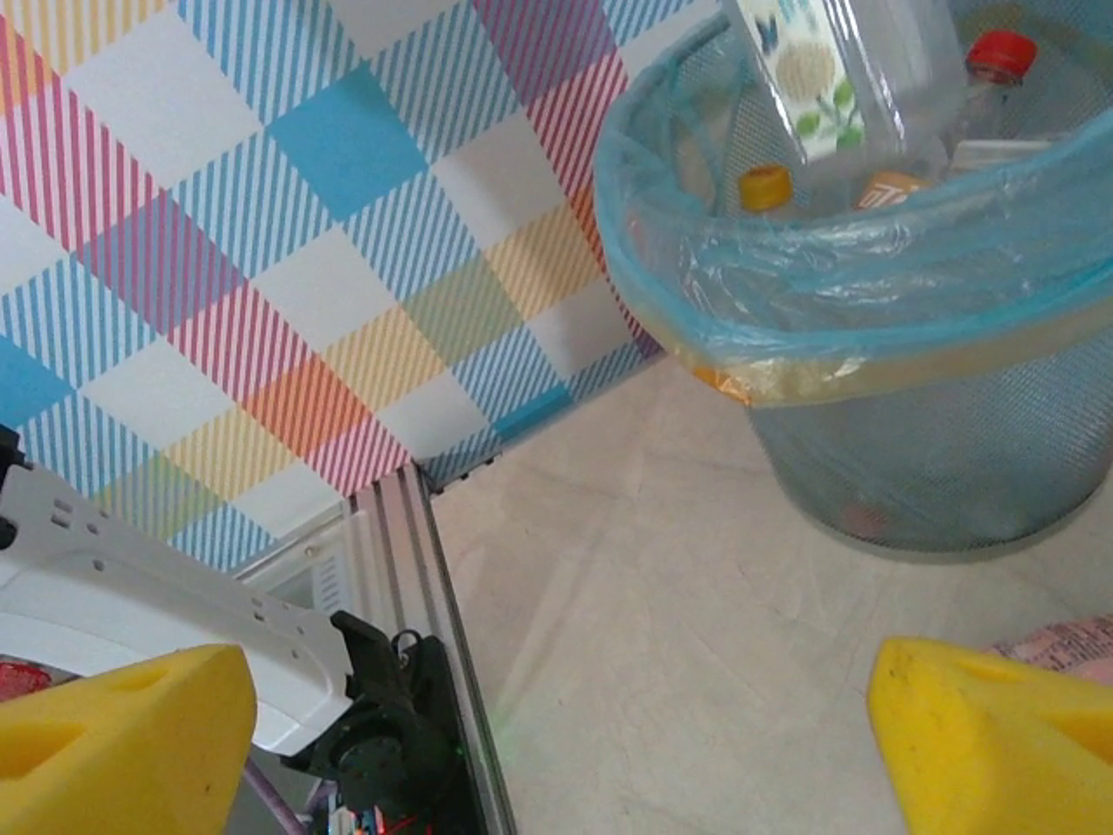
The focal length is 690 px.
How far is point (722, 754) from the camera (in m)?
0.410
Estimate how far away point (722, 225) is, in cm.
26.7
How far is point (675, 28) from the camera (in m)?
0.537
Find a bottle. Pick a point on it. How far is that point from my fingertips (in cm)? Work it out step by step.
Where the fingertips would meet: pixel (559, 677), depth ~ 9.3 cm
Bottle: pixel (767, 183), depth ~ 40.4 cm
Ahead = object depth - fingertip depth = 40.4 - 9.3 = 31.1 cm
Right of the fingertips ~ 12.9 cm
Down from the fingertips ~ -17.5 cm
Straight-line distance = sqrt(ahead**2 + right**2 + down**2) = sqrt(31.1**2 + 12.9**2 + (-17.5)**2) = 37.9 cm
